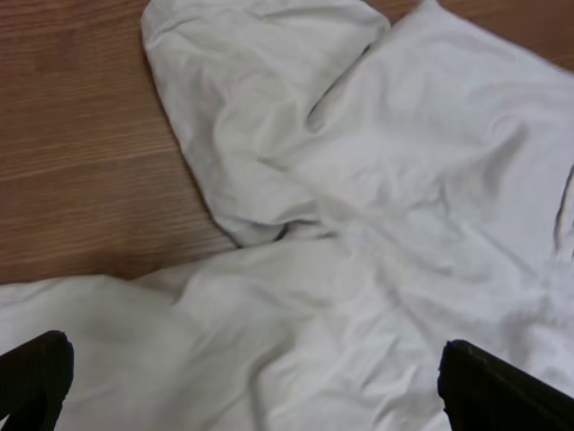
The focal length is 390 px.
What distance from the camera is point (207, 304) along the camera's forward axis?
0.307 m

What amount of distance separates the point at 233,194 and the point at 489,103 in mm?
257

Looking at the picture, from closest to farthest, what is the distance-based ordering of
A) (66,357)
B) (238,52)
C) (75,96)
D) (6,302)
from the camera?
(66,357) → (6,302) → (75,96) → (238,52)

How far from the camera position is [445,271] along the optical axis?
0.350m

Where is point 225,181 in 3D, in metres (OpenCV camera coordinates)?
(-0.052, -0.029, 0.324)

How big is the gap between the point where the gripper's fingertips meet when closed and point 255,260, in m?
0.226

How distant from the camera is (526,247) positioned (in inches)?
14.48

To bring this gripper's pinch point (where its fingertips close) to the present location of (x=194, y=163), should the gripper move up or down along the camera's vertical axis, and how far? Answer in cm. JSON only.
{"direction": "up", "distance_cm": 7.8}

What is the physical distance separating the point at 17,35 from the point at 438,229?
399mm

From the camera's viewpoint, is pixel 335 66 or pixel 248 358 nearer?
pixel 248 358

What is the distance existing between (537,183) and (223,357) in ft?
1.069

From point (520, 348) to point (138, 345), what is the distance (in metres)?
0.325

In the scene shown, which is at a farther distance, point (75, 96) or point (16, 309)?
point (75, 96)

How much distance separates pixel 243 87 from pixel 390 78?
0.133 m

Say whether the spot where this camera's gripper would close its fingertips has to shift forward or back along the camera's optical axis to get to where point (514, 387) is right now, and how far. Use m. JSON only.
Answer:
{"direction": "back", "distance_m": 0.023}

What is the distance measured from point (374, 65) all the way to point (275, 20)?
0.099 metres

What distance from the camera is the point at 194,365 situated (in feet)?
0.980

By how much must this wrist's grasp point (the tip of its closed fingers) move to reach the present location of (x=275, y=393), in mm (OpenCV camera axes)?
(-1, 107, 213)

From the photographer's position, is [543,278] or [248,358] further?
[543,278]

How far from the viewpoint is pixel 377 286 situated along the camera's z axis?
33.6 centimetres

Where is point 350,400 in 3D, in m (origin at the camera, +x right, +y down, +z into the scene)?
(0.051, 0.150, 0.318)

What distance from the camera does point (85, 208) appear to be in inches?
11.80

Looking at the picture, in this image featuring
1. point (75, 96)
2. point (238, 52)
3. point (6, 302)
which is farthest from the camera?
point (238, 52)

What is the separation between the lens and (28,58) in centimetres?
30.8

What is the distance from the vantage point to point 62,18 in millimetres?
318

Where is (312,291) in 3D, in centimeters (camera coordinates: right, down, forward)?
(2.1, 6.3, 32.5)

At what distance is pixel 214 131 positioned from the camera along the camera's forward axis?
329 millimetres
